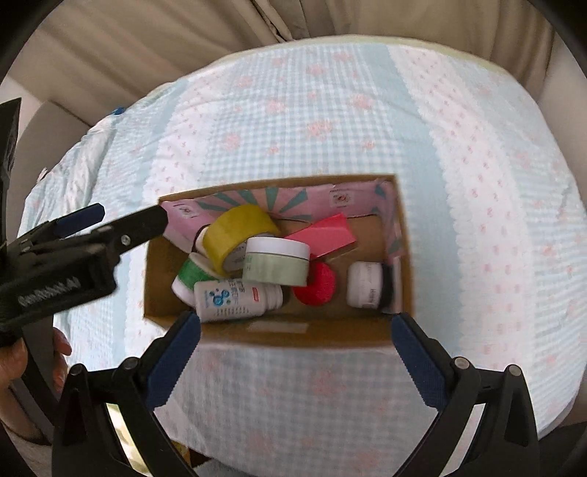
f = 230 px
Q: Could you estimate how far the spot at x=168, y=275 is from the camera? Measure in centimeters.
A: 28.4
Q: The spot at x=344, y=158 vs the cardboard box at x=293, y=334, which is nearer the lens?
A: cardboard box at x=293, y=334
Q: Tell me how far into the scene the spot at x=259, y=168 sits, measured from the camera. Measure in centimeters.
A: 35.9
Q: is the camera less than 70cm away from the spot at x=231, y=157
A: Yes.
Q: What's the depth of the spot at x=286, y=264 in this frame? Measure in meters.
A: 0.214
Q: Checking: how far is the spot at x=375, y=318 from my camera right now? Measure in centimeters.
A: 25.1
